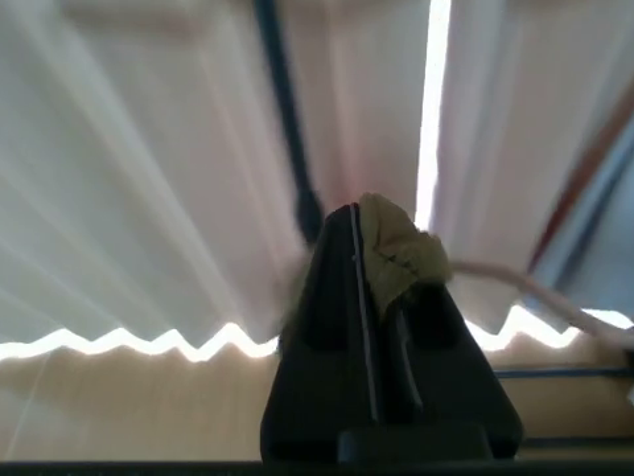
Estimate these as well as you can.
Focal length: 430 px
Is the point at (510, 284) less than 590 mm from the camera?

nope

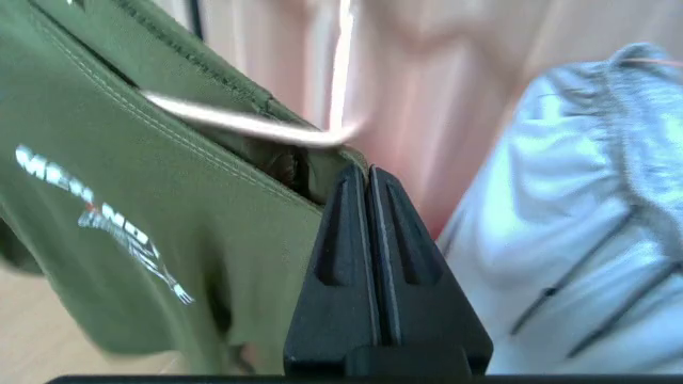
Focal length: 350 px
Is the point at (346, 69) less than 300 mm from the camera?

nope

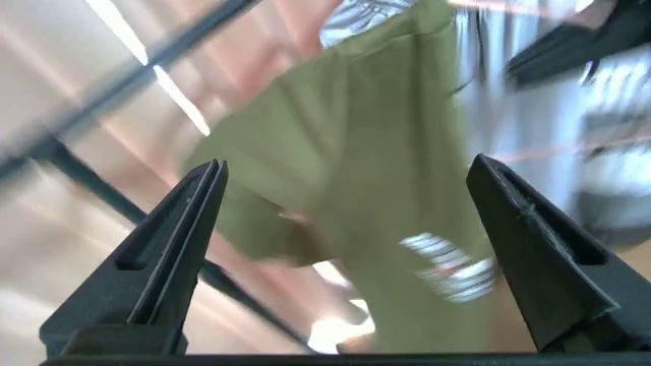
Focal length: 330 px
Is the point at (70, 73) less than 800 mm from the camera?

yep

